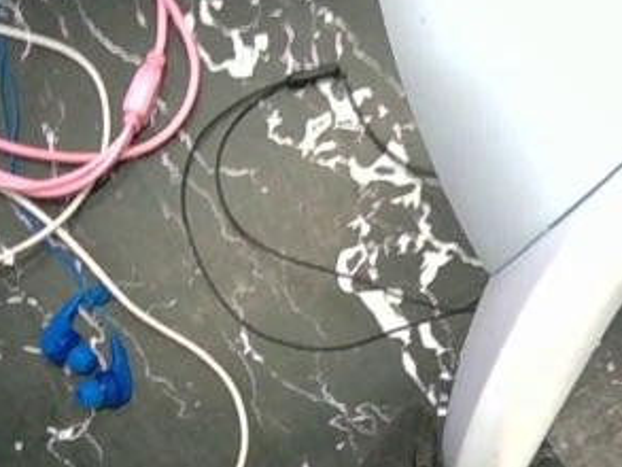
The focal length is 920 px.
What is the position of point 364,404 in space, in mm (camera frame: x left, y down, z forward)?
(-25, 79, 423)

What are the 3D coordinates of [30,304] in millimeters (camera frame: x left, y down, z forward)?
(118, 32, 425)

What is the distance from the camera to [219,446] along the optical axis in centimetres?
41.8

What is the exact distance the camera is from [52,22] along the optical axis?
17.59 inches

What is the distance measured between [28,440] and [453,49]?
0.355 meters

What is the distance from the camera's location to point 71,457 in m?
0.415

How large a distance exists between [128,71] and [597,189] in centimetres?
37.0

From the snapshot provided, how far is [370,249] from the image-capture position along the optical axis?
1.430ft

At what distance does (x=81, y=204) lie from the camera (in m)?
0.433

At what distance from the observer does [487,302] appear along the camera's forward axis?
110mm

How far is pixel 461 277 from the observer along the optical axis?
0.435 m

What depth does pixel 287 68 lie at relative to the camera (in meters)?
0.448

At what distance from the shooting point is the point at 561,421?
0.425m

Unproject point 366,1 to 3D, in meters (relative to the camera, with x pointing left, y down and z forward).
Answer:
(-0.028, -0.111, 0.456)

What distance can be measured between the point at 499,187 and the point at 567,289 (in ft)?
0.051

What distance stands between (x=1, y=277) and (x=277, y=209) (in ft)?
0.398

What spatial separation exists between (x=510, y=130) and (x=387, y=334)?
0.329 m

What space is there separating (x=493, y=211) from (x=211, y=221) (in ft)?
1.089
